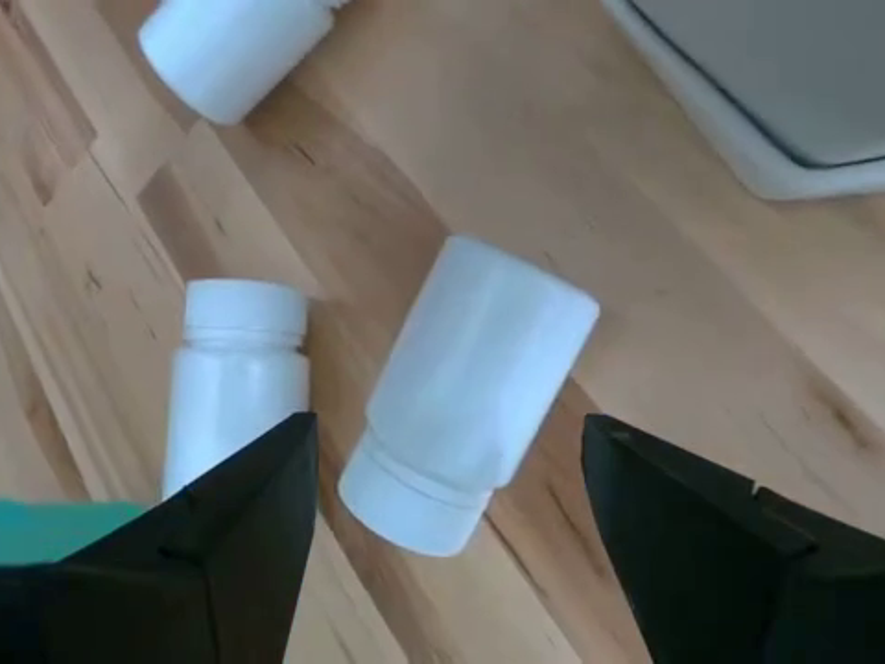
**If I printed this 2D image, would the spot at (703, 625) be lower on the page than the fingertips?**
yes

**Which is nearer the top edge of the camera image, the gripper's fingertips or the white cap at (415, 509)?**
the gripper's fingertips

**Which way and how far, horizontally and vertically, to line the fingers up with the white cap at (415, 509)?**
8 mm left; 30 mm down

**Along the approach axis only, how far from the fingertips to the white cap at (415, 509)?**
17 mm

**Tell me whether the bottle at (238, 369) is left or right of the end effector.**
left

